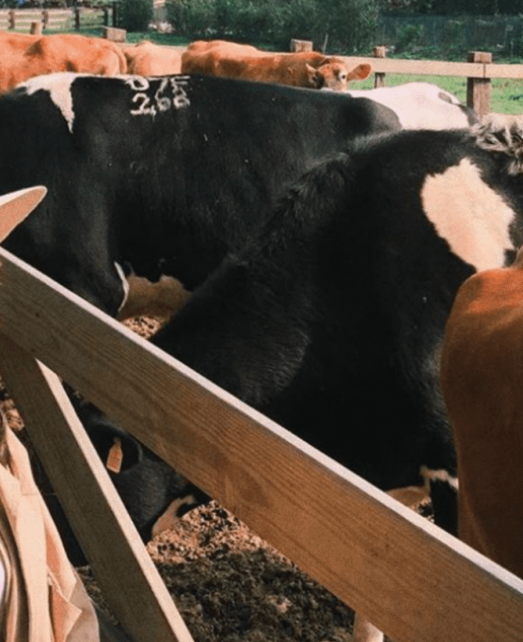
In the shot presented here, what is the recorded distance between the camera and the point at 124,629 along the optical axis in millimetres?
2582

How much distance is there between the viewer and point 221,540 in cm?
555

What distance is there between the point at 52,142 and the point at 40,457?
15.4ft

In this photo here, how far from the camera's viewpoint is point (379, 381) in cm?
441

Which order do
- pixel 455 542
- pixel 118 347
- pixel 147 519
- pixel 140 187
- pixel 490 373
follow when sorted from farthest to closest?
pixel 140 187, pixel 147 519, pixel 490 373, pixel 118 347, pixel 455 542

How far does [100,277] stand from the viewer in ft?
23.0

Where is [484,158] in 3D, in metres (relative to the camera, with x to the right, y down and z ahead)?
(0.82, -0.59, 4.82)

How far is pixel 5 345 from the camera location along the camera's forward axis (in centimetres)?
270

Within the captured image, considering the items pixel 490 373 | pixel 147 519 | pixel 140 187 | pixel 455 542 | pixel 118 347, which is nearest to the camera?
pixel 455 542

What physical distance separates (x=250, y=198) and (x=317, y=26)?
3527cm

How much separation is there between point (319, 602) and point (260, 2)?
134ft

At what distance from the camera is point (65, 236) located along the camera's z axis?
697cm

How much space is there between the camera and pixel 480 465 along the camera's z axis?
338 centimetres

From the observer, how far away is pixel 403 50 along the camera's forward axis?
40080 millimetres

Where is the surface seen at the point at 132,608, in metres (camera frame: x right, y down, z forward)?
(-0.23, 0.50, 2.36)

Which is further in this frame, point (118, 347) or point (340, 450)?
point (340, 450)

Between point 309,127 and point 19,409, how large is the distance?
483 centimetres

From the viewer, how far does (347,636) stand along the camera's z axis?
4886mm

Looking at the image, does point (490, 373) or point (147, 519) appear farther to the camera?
point (147, 519)

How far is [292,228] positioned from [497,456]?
1.50m

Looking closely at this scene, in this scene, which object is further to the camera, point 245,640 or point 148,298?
point 148,298

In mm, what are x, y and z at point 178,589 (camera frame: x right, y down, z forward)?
(-319, 1018, 5111)

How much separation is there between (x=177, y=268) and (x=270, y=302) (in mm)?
2701
